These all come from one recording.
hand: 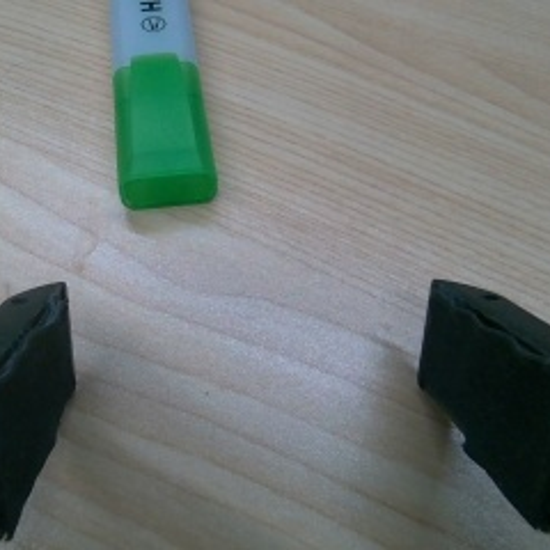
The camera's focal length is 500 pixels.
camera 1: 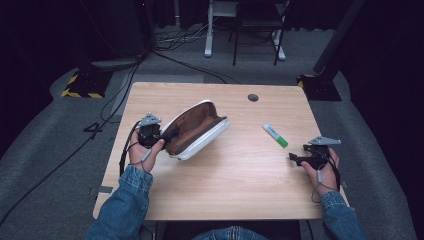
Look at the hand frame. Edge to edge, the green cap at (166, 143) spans 2 cm.
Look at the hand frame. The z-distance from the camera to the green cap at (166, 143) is 12 cm.
